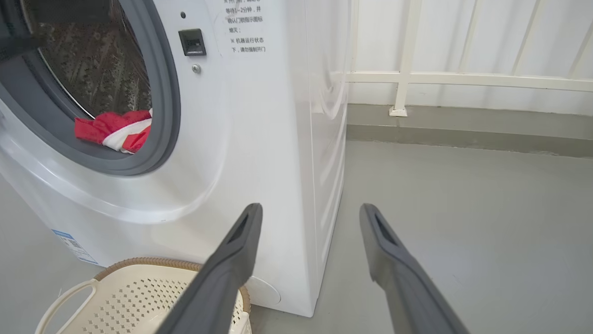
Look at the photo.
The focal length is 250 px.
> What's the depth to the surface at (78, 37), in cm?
Approx. 53.0 cm.
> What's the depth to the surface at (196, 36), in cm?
Approx. 23.1 cm.
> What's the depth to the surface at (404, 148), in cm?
Approx. 100.6 cm.
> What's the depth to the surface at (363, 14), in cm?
Approx. 102.4 cm.
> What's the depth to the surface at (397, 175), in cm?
Approx. 84.4 cm.
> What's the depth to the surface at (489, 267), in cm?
Approx. 51.5 cm.
